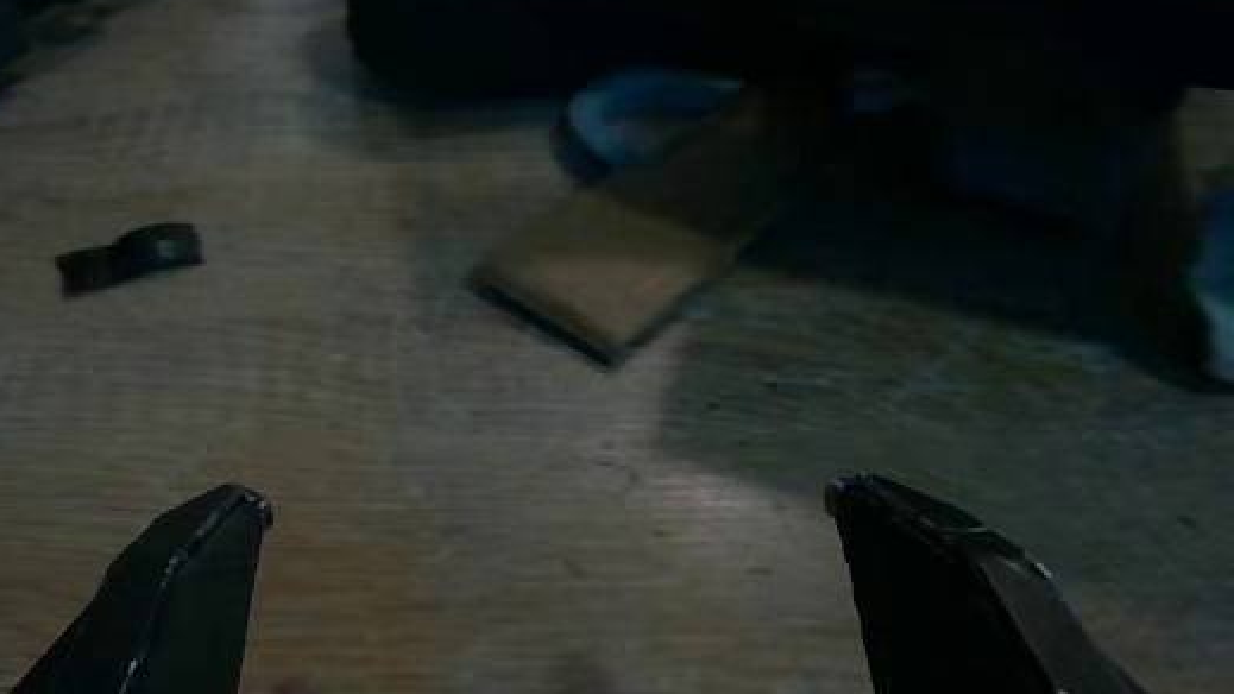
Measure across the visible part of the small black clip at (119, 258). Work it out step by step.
Actual span ≈ 2.9 cm
Opposite edges: (60, 275), (198, 238)
Span in pixels = √((198 − 60)² + (275 − 238)²) = 143 px
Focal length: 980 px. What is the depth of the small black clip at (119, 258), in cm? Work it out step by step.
Distance = focal length × actual span / span in pixels = 980 × 2.9 / 143 = 19.9 cm
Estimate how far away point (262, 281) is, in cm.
19.9
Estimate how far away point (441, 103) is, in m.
0.26
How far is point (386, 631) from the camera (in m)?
0.14
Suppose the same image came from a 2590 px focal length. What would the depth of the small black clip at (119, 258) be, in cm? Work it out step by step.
Distance = focal length × actual span / span in pixels = 2590 × 2.9 / 143 = 52.5 cm
